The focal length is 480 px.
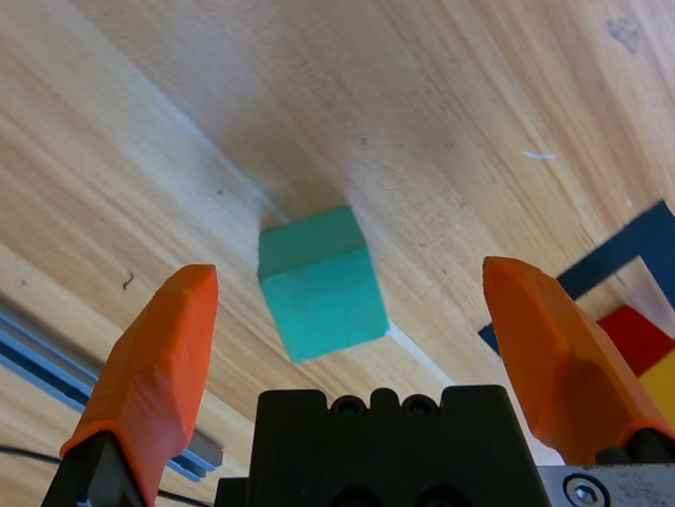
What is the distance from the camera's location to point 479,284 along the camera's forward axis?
228mm

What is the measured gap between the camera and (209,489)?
266 millimetres

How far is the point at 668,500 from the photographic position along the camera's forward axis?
6.8 centimetres

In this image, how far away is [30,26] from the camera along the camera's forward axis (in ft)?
0.51

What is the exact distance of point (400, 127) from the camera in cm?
18.9

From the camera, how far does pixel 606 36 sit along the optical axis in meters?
0.18

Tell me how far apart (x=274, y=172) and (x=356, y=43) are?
0.189 feet

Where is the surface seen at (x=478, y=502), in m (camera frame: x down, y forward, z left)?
(0.032, 0.062, -0.018)

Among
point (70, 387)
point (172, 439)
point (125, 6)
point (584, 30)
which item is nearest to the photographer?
point (172, 439)

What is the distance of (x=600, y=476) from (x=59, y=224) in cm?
19.6

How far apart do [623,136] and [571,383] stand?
5.82 inches

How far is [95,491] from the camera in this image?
2.97 inches

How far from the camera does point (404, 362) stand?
24.3 cm

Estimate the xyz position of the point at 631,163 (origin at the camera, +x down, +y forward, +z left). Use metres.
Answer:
(-0.039, 0.209, -0.128)

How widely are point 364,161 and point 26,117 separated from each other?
12.7 cm

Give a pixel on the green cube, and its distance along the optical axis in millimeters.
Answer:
[320,282], 169 millimeters

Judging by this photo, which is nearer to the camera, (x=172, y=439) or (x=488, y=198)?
(x=172, y=439)

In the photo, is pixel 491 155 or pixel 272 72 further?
pixel 491 155
